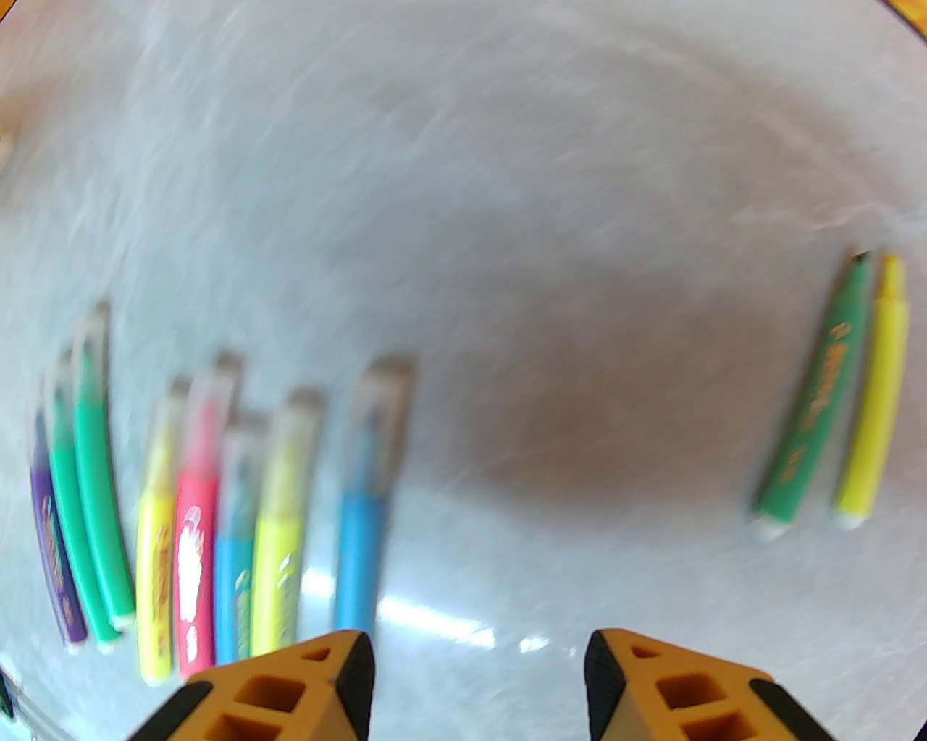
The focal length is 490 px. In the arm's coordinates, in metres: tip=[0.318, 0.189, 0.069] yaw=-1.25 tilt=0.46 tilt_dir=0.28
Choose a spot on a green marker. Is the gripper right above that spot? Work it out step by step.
Green marker: pixel (841, 341)
Spot straight below the gripper: (470, 543)
Error right in the picture ≈ 0.142 m
Error up in the picture ≈ 0.069 m
Picture right, in the arm's axes = (cos(yaw), sin(yaw)) = (cos(-1.25), sin(-1.25)) = (0.315, -0.949)
Picture up, in the arm's axes = (-sin(yaw), cos(yaw)) = (0.949, 0.315)
Move = error right × picture right + error up × picture up = 0.142 × (0.315, -0.949) + 0.069 × (0.949, 0.315) = (0.110, -0.113) m
New position = tip + move = (0.318, 0.189) + (0.110, -0.113) = (0.428, 0.076) m
Distance to move = √(0.110² + (-0.113)²) = 0.158 m
Lined up (within 0.02 m)? 0.158 ≥ 0.02, so no
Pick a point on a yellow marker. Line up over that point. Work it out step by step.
Yellow marker: pixel (298, 420)
Spot straight below the gripper: (470, 543)
Error right in the picture ≈ -0.057 m
Error up in the picture ≈ 0.041 m
Picture right, in the arm's axes = (cos(yaw), sin(yaw)) = (cos(-1.25), sin(-1.25)) = (0.315, -0.949)
Picture up, in the arm's axes = (-sin(yaw), cos(yaw)) = (0.949, 0.315)
Move = error right × picture right + error up × picture up = -0.057 × (0.315, -0.949) + 0.041 × (0.949, 0.315) = (0.021, 0.067) m
New position = tip + move = (0.318, 0.189) + (0.021, 0.067) = (0.339, 0.256) m
Distance to move = √(0.021² + 0.067²) = 0.070 m
Lined up before the move (within 0.02 m)? 0.070 ≥ 0.02, so no
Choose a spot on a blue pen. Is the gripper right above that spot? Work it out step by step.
Blue pen: pixel (381, 405)
Spot straight below the gripper: (470, 543)
Error right in the picture ≈ -0.028 m
Error up in the picture ≈ 0.046 m
Picture right, in the arm's axes = (cos(yaw), sin(yaw)) = (cos(-1.25), sin(-1.25)) = (0.315, -0.949)
Picture up, in the arm's axes = (-sin(yaw), cos(yaw)) = (0.949, 0.315)
Move = error right × picture right + error up × picture up = -0.028 × (0.315, -0.949) + 0.046 × (0.949, 0.315) = (0.035, 0.041) m
New position = tip + move = (0.318, 0.189) + (0.035, 0.041) = (0.353, 0.230) m
Distance to move = √(0.035² + 0.041²) = 0.054 m
Lined up (within 0.02 m)? 0.054 ≥ 0.02, so no
